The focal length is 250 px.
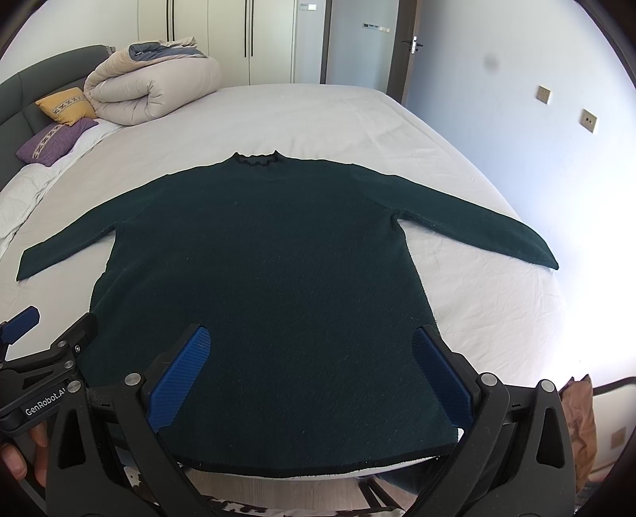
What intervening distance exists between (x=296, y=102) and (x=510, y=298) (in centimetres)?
122.5

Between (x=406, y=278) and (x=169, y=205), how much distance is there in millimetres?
489

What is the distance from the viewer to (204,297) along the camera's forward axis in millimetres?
312

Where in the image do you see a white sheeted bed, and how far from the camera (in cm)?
(489,302), 31.2 cm

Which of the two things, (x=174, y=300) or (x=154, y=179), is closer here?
(x=174, y=300)

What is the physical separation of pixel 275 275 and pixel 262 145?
55.3 cm

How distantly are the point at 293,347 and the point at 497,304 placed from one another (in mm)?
305

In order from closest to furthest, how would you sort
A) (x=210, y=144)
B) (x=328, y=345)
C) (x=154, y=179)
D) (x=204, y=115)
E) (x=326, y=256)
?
(x=328, y=345)
(x=326, y=256)
(x=154, y=179)
(x=210, y=144)
(x=204, y=115)

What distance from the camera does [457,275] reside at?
1.130 ft

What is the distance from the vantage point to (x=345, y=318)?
29.6cm

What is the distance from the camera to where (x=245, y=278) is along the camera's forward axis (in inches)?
13.12

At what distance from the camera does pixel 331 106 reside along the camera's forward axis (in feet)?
3.294

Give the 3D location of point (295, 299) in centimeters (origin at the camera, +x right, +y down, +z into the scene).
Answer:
(-3.2, 4.3, 31.1)

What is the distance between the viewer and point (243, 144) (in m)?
0.715

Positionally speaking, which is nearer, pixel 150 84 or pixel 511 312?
pixel 511 312

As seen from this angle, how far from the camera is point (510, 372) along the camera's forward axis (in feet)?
0.793

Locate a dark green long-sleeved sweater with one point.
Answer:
(262, 271)

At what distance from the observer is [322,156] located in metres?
0.651

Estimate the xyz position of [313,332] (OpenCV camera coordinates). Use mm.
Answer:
(-9, 77, 283)
